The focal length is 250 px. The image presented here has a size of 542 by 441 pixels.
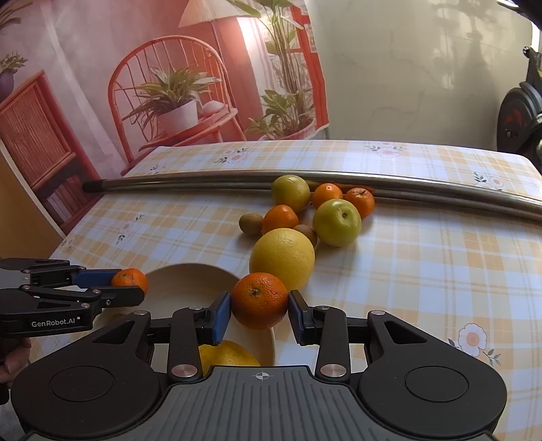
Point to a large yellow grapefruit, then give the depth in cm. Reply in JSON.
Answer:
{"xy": [283, 260], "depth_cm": 20.0}

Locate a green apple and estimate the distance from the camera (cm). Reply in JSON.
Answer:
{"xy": [337, 222], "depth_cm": 22.6}

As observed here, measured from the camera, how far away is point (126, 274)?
21.9 centimetres

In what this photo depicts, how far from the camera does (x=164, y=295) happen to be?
252 mm

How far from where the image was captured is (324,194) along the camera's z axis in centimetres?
27.0

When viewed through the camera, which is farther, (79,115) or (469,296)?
(79,115)

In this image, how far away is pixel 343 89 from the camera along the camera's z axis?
43.60 inches

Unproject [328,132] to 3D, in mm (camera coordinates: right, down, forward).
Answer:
(396, -600, 1324)

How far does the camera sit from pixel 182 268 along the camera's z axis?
0.250 m

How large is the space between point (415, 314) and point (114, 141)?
2.697ft

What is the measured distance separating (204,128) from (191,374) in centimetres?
86.4

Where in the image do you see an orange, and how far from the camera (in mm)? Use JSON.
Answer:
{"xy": [260, 300], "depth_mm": 127}

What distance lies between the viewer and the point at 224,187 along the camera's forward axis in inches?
14.60

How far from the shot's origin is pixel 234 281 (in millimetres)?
223

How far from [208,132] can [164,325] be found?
84.2 cm

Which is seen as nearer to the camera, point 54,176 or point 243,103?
point 54,176

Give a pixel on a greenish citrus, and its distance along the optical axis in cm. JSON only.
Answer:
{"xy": [290, 192], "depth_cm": 28.0}

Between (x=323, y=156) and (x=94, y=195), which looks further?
(x=94, y=195)

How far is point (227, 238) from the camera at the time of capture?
30.5 cm

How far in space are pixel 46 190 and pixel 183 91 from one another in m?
0.535

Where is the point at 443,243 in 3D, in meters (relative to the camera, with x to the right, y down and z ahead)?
(0.193, 0.006, 0.214)
